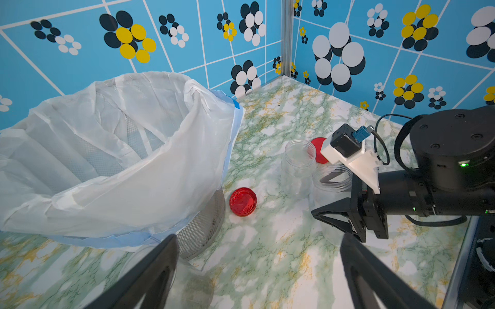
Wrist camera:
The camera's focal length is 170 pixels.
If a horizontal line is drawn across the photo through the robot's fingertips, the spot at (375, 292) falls below it.
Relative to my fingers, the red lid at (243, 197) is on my left.
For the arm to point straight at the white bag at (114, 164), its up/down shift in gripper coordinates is 9.0 centimeters down.
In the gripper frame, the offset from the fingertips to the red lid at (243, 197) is 3.0 centimeters to the left, 21.0 centimeters down and 26.0 centimeters forward.
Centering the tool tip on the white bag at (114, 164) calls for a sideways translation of 26.7 centimeters to the left.
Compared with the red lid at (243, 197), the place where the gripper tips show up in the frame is lower.
